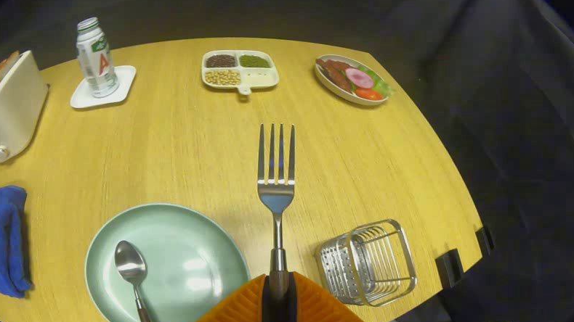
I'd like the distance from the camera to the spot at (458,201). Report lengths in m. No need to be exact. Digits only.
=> 0.42
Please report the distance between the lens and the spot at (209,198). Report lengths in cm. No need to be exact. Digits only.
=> 30
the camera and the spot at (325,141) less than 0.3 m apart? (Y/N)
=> N
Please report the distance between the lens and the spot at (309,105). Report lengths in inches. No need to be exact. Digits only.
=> 18
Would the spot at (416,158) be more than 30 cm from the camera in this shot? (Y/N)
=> Y
